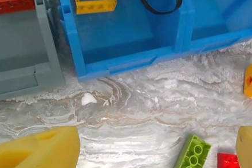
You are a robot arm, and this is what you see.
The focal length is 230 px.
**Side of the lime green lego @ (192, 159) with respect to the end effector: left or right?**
right

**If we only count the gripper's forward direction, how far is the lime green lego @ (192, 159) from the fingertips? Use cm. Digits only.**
15.9

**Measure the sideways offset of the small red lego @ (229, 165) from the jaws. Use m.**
0.109 right

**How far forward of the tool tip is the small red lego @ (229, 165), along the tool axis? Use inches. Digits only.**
6.3

